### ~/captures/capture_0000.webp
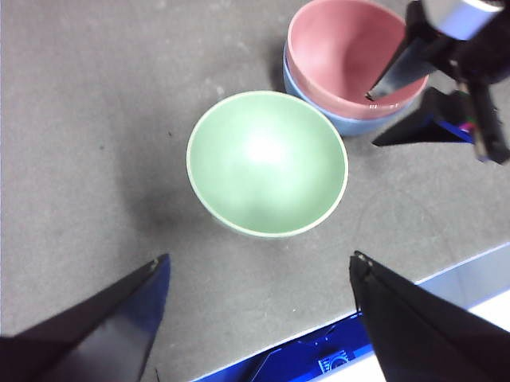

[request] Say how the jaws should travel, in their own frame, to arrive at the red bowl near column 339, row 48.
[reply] 9.5 cm right, 8.0 cm up, 35.3 cm forward
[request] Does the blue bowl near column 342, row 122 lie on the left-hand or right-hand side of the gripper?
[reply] right
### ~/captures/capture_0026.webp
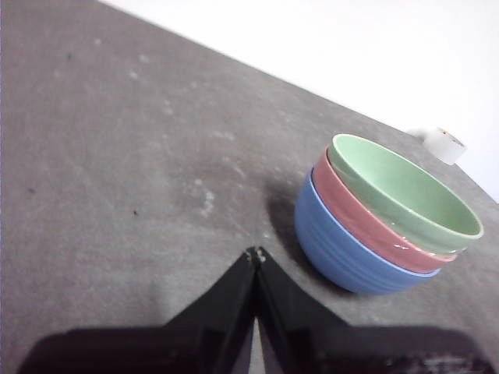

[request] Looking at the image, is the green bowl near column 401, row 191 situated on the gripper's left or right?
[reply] right
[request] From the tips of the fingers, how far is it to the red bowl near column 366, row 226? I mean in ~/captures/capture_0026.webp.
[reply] 16.2 cm
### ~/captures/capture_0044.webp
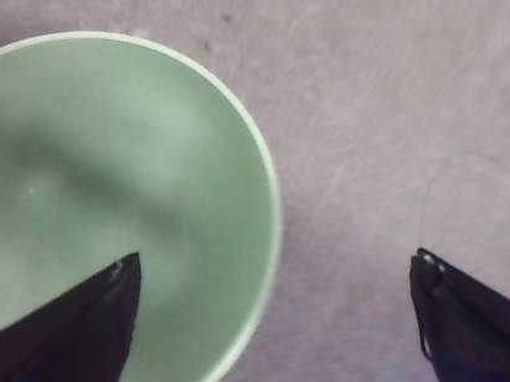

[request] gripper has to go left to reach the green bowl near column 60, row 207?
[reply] yes
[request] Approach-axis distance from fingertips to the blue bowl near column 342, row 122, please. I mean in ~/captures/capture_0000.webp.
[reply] 24.9 cm
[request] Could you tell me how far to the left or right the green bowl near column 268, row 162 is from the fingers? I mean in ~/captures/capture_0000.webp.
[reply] 0.8 cm right
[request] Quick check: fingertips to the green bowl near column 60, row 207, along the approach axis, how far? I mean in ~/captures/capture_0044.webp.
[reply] 15.1 cm
